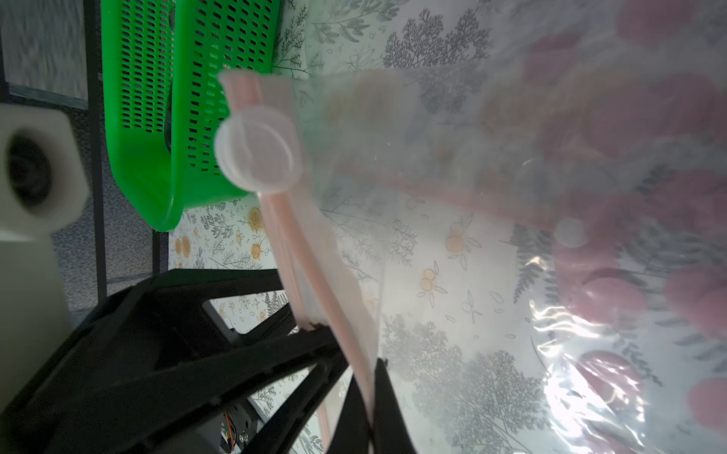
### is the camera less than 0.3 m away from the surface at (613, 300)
yes

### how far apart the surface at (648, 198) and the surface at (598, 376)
0.090 m

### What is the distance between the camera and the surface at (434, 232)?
0.187 m

